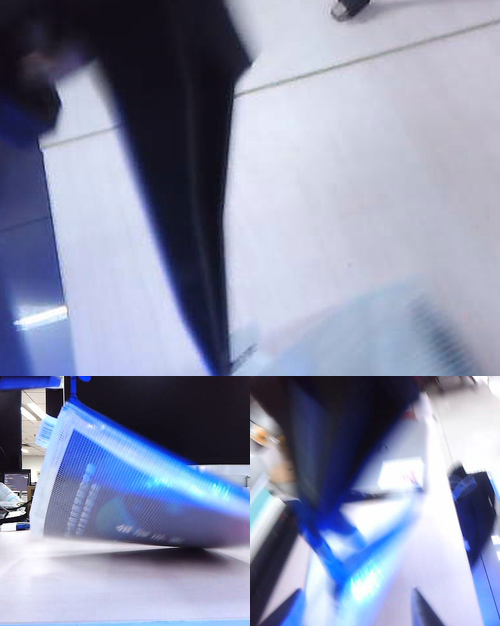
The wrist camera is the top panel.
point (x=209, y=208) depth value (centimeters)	13.5
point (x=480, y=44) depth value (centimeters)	47.3
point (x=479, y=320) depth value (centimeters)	36.0
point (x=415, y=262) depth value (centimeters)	38.3
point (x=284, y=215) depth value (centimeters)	40.9
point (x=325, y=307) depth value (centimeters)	37.2
